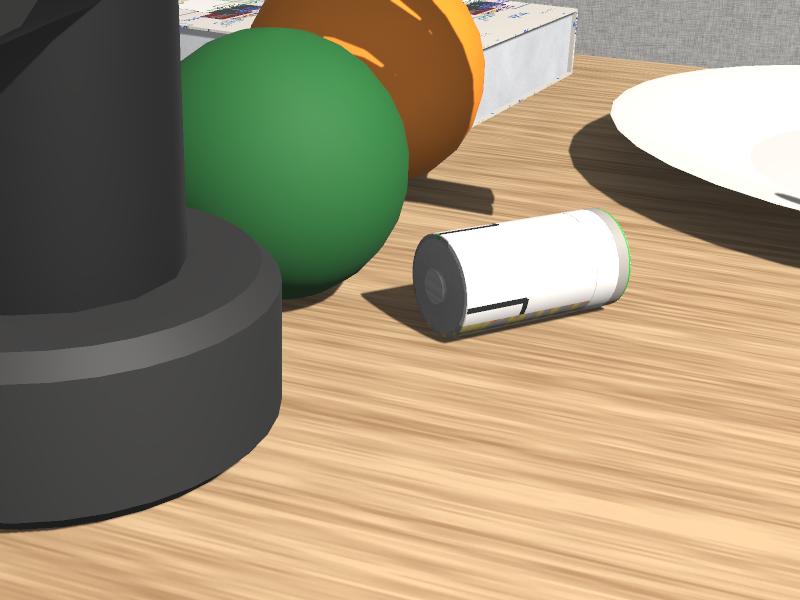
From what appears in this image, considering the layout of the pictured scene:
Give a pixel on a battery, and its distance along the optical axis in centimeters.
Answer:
[519,271], 28.3 centimeters

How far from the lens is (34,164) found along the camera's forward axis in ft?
0.656

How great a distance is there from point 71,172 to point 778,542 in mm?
143

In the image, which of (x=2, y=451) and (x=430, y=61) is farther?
(x=430, y=61)

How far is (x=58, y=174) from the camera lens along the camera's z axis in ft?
0.661

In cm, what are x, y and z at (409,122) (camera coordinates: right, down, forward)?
(0.3, -5.5, 36.5)

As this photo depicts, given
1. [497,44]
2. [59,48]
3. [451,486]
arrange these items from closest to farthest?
1. [59,48]
2. [451,486]
3. [497,44]

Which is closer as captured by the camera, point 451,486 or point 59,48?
point 59,48

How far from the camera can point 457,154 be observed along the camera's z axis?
17.44 inches

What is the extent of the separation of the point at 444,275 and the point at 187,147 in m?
0.068

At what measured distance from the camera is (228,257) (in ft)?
0.786

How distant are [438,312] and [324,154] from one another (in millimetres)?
49

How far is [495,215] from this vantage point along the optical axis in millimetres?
379

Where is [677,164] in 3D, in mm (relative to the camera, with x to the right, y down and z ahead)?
(88, -43, 375)

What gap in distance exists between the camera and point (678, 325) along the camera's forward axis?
0.304 metres

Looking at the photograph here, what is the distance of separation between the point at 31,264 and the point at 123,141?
0.027 m

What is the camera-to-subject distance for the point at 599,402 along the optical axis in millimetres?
263

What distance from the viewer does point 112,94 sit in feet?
0.663
